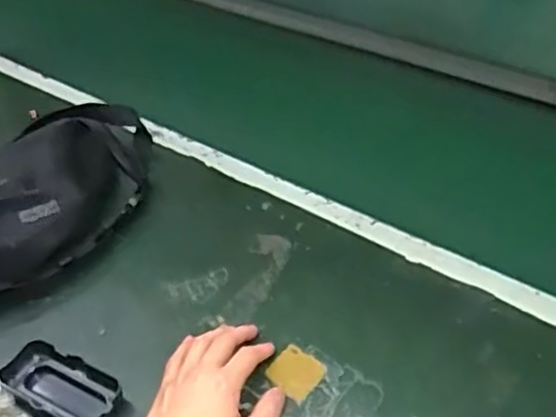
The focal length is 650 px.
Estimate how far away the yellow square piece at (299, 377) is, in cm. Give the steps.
Edges: (277, 355), (315, 388)
Physical size ≈ 4.5 cm
Size in pixels = √((315 − 277)² + (388 − 355)²) = 50 px
Distance = focal length × physical size / size in pixels = 650 × 4.5 / 50 = 58.5 cm
